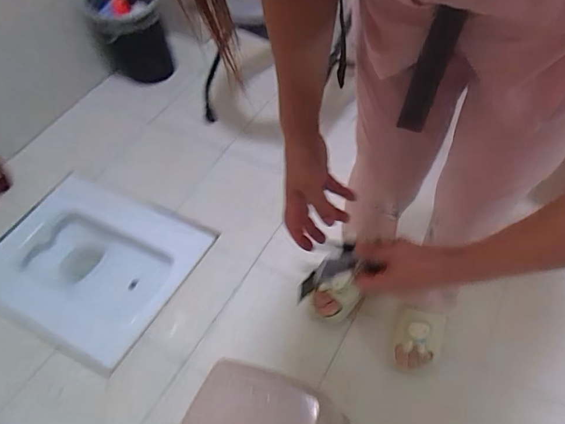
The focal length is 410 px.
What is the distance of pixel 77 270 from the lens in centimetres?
130.2

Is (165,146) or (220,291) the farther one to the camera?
(165,146)

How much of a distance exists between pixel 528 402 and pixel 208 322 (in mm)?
779

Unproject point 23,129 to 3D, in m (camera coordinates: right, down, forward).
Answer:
(-0.869, -0.266, 1.537)

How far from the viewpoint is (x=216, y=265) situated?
112.5cm

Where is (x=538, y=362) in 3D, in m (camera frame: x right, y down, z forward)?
(0.606, 0.355, 0.865)

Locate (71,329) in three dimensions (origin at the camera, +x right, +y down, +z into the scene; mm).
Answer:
(-547, 316, 1106)

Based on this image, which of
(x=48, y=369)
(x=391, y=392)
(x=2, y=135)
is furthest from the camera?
(x=2, y=135)

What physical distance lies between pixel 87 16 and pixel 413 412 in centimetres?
167.2

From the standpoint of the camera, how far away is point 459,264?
39.6 centimetres

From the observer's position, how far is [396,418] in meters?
0.854

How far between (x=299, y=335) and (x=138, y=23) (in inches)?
48.68

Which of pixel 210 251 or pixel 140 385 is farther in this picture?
pixel 210 251

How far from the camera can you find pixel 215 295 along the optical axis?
106.1 cm

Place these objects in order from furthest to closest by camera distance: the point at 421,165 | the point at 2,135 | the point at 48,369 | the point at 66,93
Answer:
the point at 66,93, the point at 2,135, the point at 48,369, the point at 421,165

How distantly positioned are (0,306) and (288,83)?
3.671 feet

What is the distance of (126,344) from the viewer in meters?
1.017

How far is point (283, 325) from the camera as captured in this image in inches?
38.43

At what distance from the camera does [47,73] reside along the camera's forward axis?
1568 millimetres

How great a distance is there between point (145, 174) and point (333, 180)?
119.6cm

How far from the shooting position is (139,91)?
1.737m

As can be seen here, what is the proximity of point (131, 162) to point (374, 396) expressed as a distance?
1.221 m
